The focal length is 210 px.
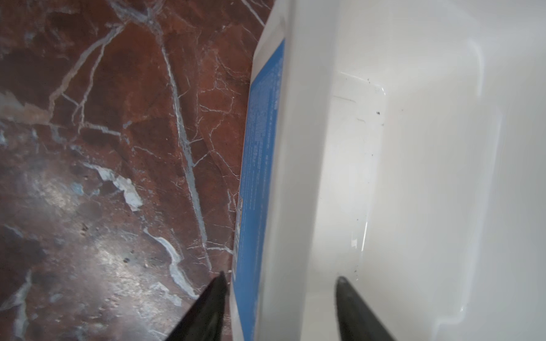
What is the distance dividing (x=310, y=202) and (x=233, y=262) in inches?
7.65

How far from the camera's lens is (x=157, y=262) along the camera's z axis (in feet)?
0.68

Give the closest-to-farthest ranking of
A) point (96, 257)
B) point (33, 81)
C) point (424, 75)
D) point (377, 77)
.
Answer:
point (33, 81), point (96, 257), point (424, 75), point (377, 77)

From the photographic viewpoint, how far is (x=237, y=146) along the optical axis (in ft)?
0.73

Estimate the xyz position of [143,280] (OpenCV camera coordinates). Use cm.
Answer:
(-12.7, 10.1, 20.6)

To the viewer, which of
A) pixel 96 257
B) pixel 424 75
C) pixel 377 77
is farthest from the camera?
pixel 377 77

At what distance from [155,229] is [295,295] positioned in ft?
0.61

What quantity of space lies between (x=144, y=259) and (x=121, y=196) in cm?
6.2

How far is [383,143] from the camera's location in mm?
285

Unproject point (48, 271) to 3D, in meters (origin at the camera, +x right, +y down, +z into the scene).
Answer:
(-0.190, 0.080, 0.181)

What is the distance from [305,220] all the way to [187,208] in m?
0.18

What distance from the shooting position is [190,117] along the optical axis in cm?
20.4

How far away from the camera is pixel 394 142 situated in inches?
11.24

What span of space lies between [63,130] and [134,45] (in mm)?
87

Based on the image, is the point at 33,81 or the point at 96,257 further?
the point at 96,257

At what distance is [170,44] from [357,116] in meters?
0.22

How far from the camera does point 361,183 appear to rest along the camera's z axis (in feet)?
0.92

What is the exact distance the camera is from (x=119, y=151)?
18.8 cm

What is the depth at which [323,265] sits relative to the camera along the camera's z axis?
27.4 centimetres

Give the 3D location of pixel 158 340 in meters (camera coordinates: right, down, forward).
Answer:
(-0.118, 0.165, 0.217)

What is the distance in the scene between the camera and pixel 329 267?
0.28 metres

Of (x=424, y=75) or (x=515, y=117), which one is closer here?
(x=515, y=117)

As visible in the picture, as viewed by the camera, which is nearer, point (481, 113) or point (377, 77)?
point (481, 113)
